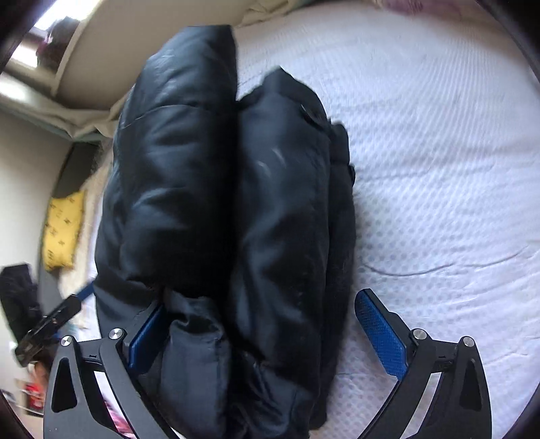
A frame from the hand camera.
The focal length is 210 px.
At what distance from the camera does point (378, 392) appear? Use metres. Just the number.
0.088
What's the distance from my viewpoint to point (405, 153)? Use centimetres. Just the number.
12.4
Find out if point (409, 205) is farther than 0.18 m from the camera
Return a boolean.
False
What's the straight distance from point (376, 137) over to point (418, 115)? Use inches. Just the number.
1.9
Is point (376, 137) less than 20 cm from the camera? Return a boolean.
True
